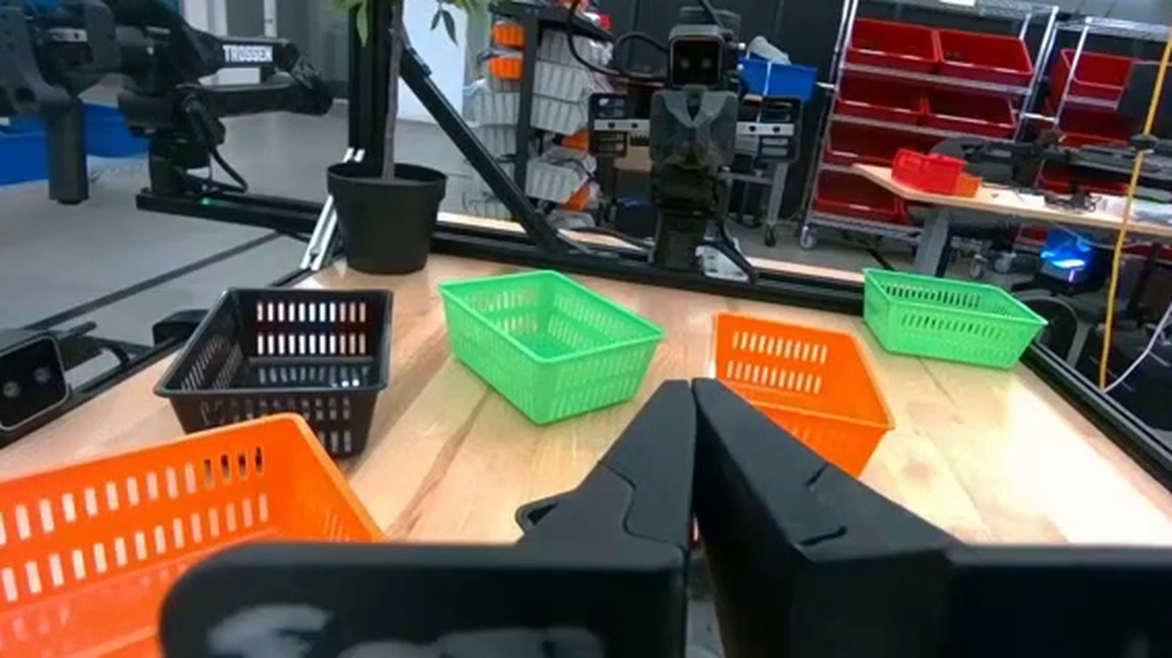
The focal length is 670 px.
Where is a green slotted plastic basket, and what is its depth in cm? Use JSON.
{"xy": [547, 316], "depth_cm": 57.2}
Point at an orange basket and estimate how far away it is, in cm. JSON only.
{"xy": [795, 370], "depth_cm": 52.8}
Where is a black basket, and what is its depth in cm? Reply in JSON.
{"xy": [285, 351], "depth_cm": 47.8}
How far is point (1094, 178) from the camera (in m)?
3.238
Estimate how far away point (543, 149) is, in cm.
295.4
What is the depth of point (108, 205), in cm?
342.9
